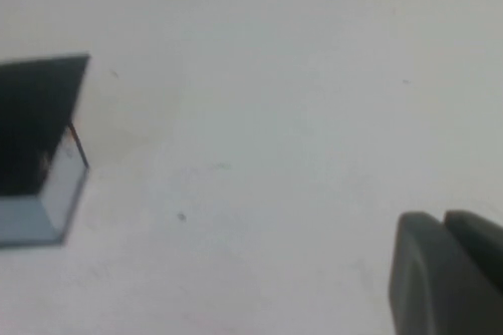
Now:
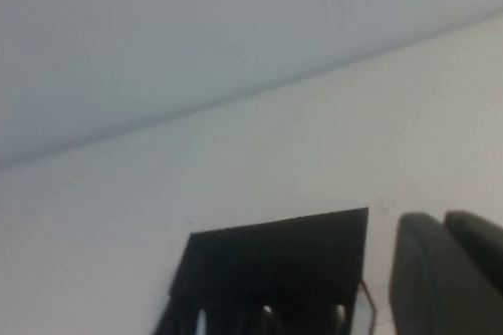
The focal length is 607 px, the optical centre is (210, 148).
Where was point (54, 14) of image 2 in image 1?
out of view
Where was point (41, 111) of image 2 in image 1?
out of view
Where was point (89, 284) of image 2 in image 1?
out of view
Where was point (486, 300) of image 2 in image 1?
on the gripper
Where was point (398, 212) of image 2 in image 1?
[132, 81]
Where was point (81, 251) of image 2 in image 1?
out of view
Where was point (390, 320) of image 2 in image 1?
[101, 175]
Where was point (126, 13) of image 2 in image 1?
out of view
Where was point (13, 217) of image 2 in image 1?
out of view
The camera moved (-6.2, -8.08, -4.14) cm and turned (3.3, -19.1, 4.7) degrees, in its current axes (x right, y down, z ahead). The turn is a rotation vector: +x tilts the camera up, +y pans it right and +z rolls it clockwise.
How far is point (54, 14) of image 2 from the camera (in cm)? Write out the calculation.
In image 1: out of view, so can't triangulate
Depth by eye ≈ 81.6 cm
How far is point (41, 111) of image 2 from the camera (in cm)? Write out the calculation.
In image 1: out of view, so can't triangulate
Depth by eye ≈ 93.3 cm
